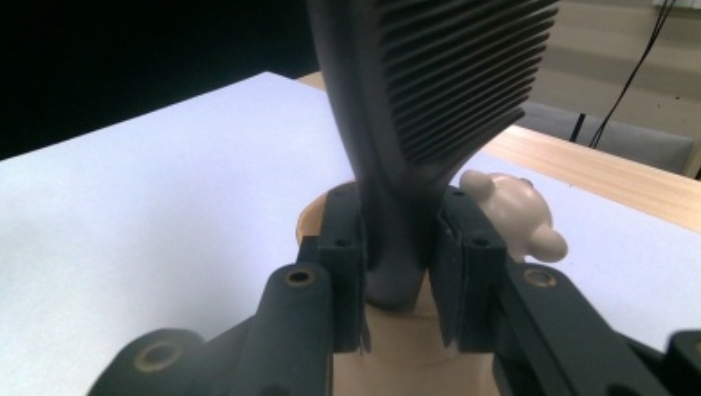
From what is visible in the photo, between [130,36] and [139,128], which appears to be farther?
[130,36]

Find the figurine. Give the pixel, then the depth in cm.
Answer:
[509,213], 10.7 cm

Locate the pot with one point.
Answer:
(316, 220)

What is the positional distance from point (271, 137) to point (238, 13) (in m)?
0.70

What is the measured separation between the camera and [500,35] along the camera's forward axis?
0.07 m

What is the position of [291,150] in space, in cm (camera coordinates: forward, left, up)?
(34.4, 5.2, 4.2)

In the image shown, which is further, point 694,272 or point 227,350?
point 694,272

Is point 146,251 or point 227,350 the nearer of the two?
point 227,350

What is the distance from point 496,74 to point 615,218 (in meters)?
0.22

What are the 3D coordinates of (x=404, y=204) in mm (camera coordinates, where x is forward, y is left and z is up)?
(81, -11, -1)

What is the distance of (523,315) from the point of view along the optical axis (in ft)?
0.21

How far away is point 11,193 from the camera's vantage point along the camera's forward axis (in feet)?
1.04

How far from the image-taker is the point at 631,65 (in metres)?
1.10

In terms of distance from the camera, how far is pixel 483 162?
30.4cm

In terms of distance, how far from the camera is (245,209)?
277 mm

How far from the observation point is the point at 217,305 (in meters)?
0.21

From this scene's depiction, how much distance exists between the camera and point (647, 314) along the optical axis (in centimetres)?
18.6

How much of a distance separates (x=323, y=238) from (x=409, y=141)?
0.03m

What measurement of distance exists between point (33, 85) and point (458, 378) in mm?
885
